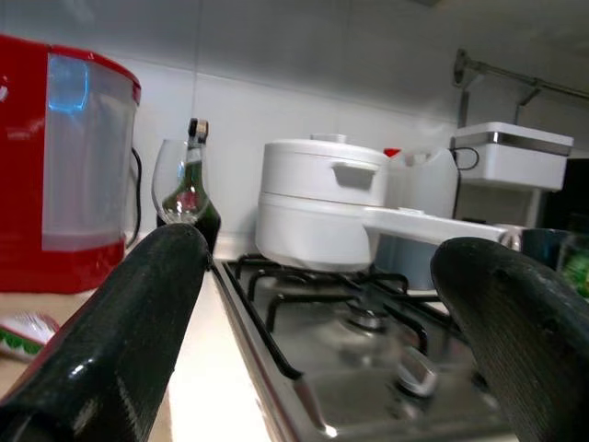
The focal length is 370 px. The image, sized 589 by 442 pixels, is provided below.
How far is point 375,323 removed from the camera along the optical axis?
38.6 cm

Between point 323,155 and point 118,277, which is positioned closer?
point 118,277

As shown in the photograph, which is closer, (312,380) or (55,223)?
(312,380)

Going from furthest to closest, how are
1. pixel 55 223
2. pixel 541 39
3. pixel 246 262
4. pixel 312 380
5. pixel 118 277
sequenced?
1. pixel 541 39
2. pixel 246 262
3. pixel 55 223
4. pixel 312 380
5. pixel 118 277

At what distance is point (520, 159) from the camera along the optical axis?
28.41 inches

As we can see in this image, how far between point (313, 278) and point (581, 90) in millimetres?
876

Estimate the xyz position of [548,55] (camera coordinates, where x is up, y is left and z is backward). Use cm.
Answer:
(38.7, -60.4, -86.2)

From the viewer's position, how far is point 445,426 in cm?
23.4

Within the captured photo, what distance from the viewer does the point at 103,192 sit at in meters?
0.450

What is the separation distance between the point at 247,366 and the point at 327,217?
0.231 m

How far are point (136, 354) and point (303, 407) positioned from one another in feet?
0.677

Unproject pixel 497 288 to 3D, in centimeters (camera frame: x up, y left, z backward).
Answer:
(-1.4, -4.2, -7.5)

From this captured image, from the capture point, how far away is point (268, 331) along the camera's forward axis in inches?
13.55

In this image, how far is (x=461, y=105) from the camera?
814mm

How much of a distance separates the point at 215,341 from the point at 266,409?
0.375ft

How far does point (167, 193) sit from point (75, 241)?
131 millimetres

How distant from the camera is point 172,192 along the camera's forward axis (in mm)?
521

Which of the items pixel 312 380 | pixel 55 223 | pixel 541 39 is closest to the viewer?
pixel 312 380

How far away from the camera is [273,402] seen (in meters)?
0.246

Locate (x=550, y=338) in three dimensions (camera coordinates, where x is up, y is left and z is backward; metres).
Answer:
(-0.020, -0.044, -0.062)

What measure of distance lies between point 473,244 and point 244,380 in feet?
0.790

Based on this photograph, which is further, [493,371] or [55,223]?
[55,223]

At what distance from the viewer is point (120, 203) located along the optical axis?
1.593ft
